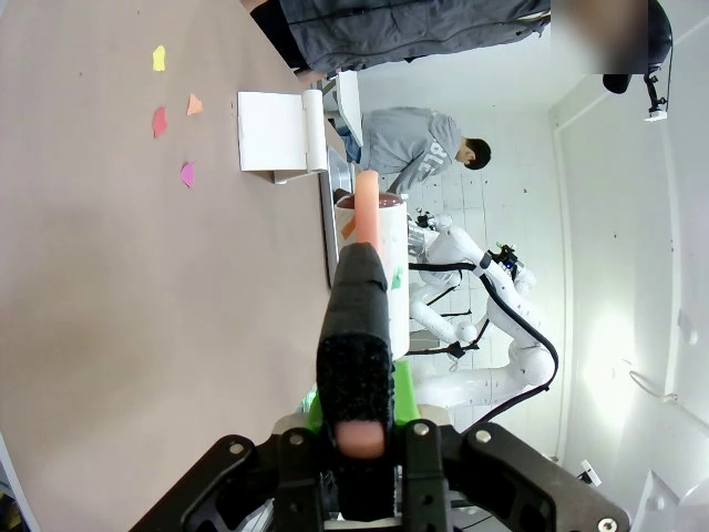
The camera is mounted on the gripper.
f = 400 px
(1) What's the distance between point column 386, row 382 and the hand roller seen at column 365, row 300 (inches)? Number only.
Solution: 0.9
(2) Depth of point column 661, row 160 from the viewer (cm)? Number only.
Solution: 189.7
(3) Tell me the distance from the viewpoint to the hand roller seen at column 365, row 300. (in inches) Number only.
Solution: 4.1
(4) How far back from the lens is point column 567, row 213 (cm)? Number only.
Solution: 357.4
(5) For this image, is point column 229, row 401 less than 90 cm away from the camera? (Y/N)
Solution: Y
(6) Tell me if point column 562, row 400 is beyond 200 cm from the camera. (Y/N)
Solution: Y
